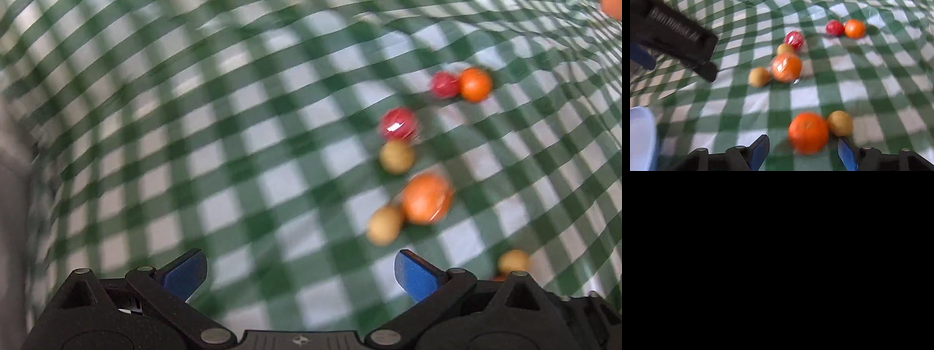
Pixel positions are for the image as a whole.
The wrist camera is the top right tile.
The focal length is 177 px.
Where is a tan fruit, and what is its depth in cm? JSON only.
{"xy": [840, 123], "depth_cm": 15.5}
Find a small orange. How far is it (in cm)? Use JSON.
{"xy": [855, 28], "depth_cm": 28.0}
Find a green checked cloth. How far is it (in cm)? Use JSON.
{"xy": [912, 71], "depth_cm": 22.5}
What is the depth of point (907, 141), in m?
0.151
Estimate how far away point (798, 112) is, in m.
0.193
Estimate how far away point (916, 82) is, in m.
0.208
